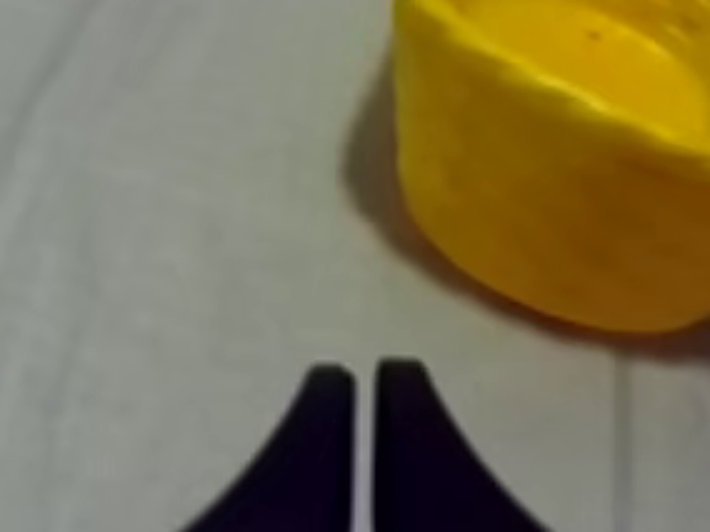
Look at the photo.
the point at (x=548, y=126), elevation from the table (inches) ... 4
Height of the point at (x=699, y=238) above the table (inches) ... 3
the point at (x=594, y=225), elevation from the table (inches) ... 2
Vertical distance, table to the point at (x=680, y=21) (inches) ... 1
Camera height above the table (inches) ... 10
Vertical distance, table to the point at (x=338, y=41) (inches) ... 0
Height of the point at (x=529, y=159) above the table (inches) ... 3
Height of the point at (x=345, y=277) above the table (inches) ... 0
